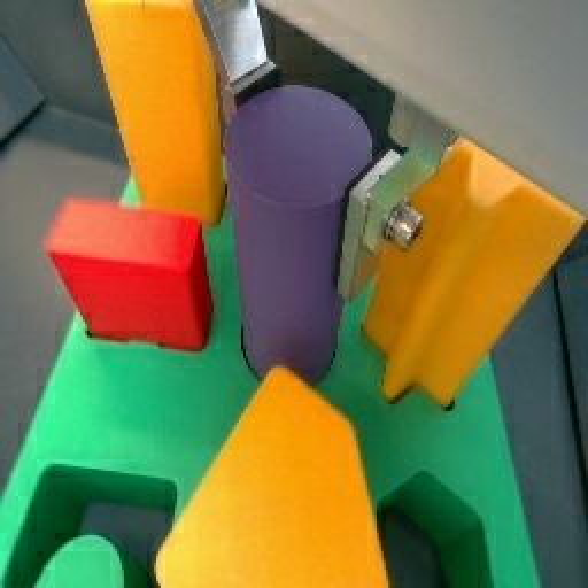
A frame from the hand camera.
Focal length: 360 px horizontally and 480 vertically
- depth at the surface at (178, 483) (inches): 6.2
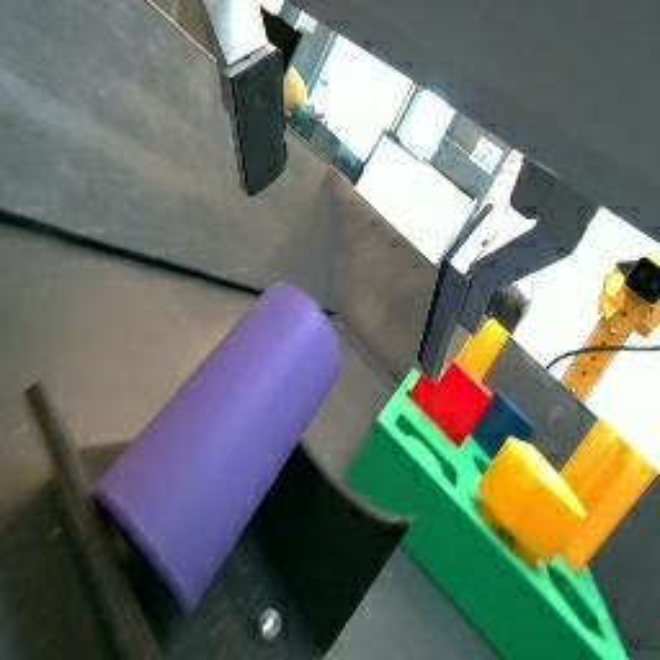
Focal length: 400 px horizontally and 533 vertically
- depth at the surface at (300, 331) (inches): 7.0
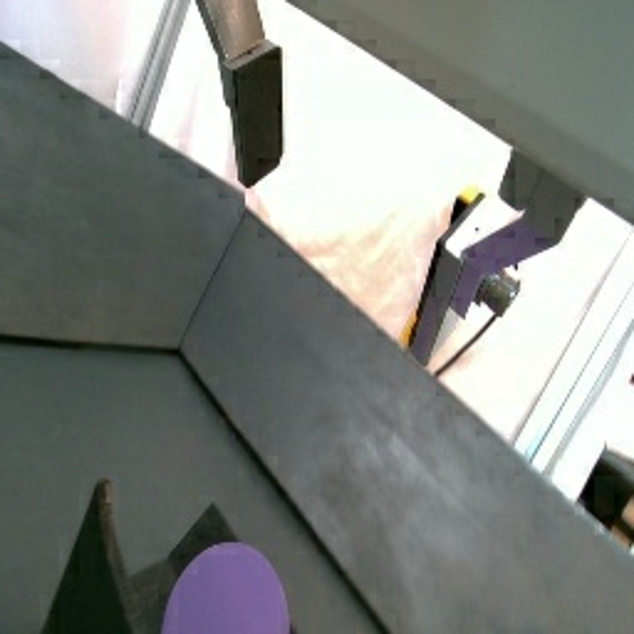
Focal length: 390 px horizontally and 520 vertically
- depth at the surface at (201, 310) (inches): 20.4
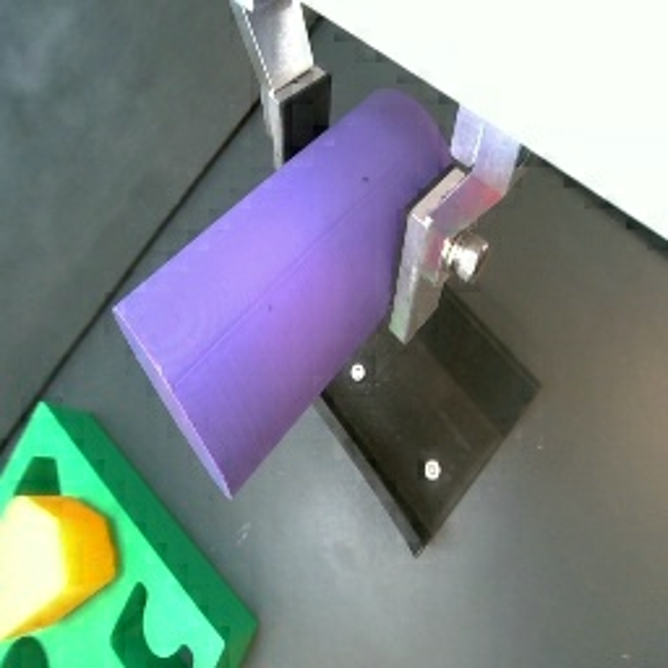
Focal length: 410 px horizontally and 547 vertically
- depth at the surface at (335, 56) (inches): 15.6
